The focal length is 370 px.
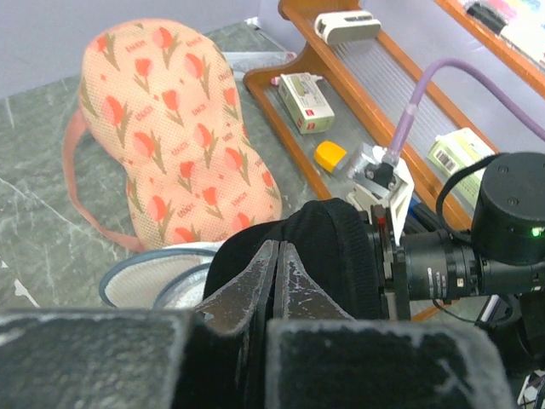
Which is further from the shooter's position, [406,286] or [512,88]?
[512,88]

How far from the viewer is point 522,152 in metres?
0.235

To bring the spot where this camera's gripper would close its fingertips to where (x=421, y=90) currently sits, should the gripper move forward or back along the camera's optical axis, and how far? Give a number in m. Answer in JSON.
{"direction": "forward", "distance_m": 0.112}

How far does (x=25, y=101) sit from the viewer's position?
566 mm

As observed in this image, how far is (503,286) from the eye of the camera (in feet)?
0.892

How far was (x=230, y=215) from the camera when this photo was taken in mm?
458

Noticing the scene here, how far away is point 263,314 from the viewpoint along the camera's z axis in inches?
3.11

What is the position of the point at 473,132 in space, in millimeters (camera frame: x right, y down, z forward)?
(262, -94, 462)

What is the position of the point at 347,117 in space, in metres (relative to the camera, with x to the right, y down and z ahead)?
(0.139, -0.160, 0.669)

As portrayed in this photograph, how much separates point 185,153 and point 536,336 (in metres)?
0.438

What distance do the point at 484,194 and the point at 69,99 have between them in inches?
23.43

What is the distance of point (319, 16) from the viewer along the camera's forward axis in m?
0.527

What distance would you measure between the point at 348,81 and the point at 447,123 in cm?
14.4

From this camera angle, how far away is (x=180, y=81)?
431mm

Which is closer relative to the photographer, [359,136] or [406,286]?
[406,286]

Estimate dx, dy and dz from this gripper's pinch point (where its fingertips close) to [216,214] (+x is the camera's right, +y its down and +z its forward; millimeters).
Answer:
(-71, -6, 306)

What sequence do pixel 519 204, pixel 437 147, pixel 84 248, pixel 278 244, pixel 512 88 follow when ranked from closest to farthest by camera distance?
pixel 278 244, pixel 519 204, pixel 437 147, pixel 84 248, pixel 512 88

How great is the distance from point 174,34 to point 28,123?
0.885ft

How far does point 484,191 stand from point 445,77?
44.8 centimetres

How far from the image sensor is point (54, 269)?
1.423ft

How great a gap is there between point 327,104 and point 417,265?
1.317 feet

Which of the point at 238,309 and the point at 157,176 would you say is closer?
the point at 238,309

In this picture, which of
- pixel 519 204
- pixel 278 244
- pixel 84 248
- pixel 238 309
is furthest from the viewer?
pixel 84 248

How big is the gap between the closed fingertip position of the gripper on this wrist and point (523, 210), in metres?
0.166

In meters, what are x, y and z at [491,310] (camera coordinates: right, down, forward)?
(0.314, 0.152, 0.502)

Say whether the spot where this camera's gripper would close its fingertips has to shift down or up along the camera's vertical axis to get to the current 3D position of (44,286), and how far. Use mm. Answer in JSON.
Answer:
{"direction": "down", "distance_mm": 73}

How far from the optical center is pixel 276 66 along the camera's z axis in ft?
2.202
